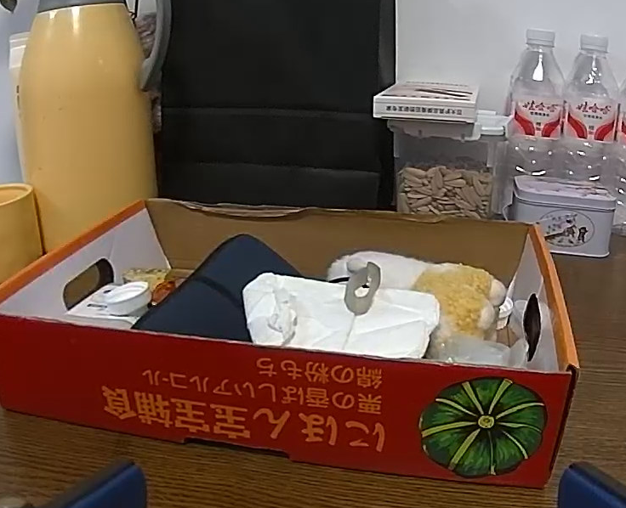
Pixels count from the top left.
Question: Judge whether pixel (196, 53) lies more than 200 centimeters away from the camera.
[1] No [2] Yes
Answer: [1]

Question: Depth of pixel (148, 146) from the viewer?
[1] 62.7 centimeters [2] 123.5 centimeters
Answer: [1]

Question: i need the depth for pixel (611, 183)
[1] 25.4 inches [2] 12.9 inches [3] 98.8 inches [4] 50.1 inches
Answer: [1]

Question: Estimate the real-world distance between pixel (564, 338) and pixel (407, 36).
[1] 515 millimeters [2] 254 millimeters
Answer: [1]

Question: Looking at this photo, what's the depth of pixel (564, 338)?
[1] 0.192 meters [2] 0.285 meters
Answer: [2]

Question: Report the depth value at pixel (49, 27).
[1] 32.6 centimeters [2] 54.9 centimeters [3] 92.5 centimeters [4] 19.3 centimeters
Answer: [2]

